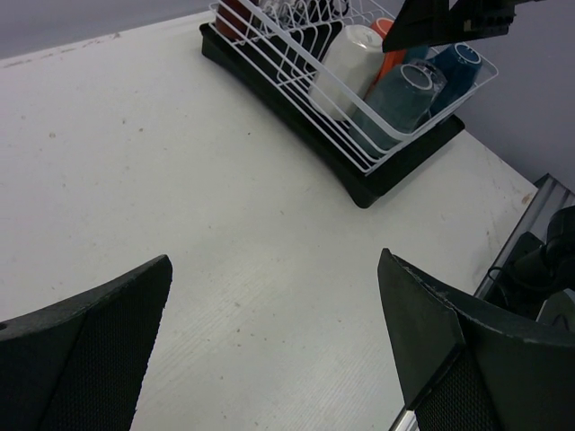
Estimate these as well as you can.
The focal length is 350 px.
Between pixel (305,391) and pixel (302,186), which is further from where the shot was taken? Answer in a sentence.
Answer:
Out of pixel (302,186) and pixel (305,391), the one further from the camera is pixel (302,186).
For pixel (386,390) and pixel (549,365), how much farther from the camera is the first? Answer in a sentence.
Answer:
Along the viewing axis, pixel (386,390) lies beyond pixel (549,365) by 13.3 inches.
Pixel (350,148) or pixel (120,312), farther from camera? Answer in a sentence.
Answer:
Of pixel (350,148) and pixel (120,312), the one sitting further away is pixel (350,148).
Range to pixel (278,236)? Tell me briefly.
Answer:
Pixel (278,236) sits 18.3 inches from the camera.
Work out how far pixel (120,312) is from pixel (549,365). Answer in a sentence.
Answer:
Measured in 3D, the distance from pixel (120,312) to pixel (549,365) is 4.4 inches.
